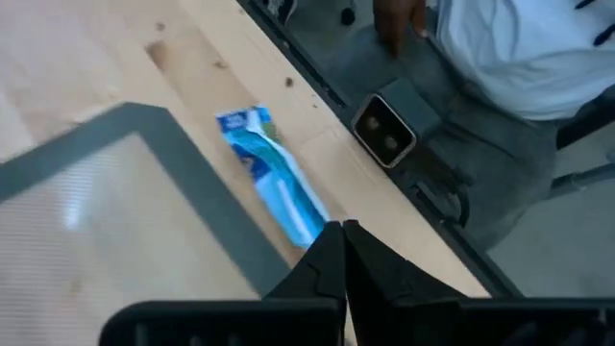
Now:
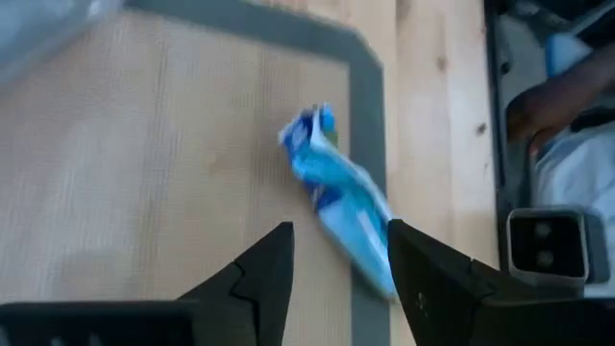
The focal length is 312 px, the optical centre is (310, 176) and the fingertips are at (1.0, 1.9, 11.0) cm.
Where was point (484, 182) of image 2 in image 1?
[324, 118]
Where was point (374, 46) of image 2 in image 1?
[149, 100]
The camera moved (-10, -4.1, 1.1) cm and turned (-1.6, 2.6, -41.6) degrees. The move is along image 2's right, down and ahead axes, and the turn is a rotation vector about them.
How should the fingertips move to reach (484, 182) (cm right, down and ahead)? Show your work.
Same point in image 1: (324, 118)
Lens distortion: small
With the camera's turn undone = (324, 118) rotated by (1.6, -2.6, 41.6) degrees = (349, 129)
Parallax in x = 349 - 484 = -135 px
Pixels from centre = 349 - 310 = 39 px
Depth = (focal length × move right - pixels from centre × move ahead) / parallax = (312 × (-10) - 39 × 1.1) / (-135) = (-3120 - 42.9) / (-135) = -3162.9 / (-135) = 23.4 cm
Right of the camera ≈ 13.2 cm
Down from the camera ≈ 0.5 cm
Offset = (right, down, depth) - fingertips = (13.2, 0.5, 23.4) - (1.0, 1.9, 11.0) = (12.2, -1.4, 12.4) cm
Between the fingers? no
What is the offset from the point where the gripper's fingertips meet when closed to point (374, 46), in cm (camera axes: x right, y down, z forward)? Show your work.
Same point in image 1: (149, 100)
Lens distortion: small
With the camera's turn undone = (149, 100) rotated by (1.6, -2.6, 41.6) degrees = (228, -6)
Parallax in x = 228 - 374 = -146 px
Pixels from centre = 228 - 310 = -82 px
Depth = (focal length × move right - pixels from centre × move ahead) / parallax = (312 × (-10) - (-82) × 1.1) / (-146) = (-3120 - (-90.2)) / (-146) = -3029.8 / (-146) = 20.8 cm
Right of the camera = (x - centre x) × depth / focal length = (374 - 310) × 20.8 / 312 = 4.3 cm
Down from the camera = (y - centre y) × depth / focal length = (46 - 176) × 20.8 / 312 = -8.7 cm
Offset = (right, down, depth) - fingertips = (4.3, -8.7, 20.8) - (1.0, 1.9, 11.0) = (3.3, -10.6, 9.8) cm
Between the fingers? no
